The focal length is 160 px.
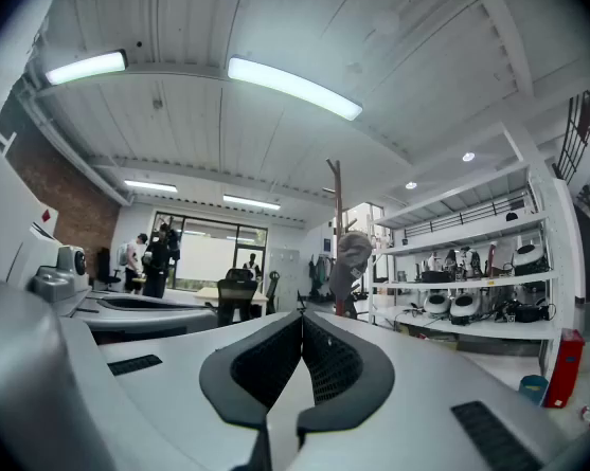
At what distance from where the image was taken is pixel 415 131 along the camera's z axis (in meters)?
1.496

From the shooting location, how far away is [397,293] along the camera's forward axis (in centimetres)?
196.4

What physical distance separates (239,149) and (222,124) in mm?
495

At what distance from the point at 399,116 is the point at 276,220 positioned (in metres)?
4.090

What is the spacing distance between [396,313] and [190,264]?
4.832 meters

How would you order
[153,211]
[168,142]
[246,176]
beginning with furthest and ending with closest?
1. [153,211]
2. [246,176]
3. [168,142]

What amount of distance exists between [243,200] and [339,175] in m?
2.595

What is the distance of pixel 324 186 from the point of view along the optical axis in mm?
3086

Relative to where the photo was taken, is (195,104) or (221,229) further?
(221,229)

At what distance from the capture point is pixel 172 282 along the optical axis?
377.0cm

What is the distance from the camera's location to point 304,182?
9.760 feet

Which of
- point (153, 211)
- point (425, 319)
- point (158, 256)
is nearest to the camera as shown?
point (425, 319)

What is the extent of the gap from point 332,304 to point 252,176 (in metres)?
4.050

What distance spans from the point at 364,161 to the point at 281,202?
223.9 cm

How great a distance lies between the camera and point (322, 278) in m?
4.986

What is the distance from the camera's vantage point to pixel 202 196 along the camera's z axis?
11.994ft

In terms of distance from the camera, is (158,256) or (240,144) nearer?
(158,256)

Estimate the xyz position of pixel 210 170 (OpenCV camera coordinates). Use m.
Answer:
(-1.592, -1.207, 2.680)

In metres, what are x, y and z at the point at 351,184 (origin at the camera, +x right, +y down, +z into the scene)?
(1.083, -0.986, 2.903)

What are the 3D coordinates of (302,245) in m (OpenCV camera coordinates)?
(0.241, 0.310, 5.151)

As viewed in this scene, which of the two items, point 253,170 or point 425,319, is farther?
point 253,170

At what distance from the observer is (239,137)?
192.1 centimetres

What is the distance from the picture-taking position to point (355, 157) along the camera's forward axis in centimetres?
214.6
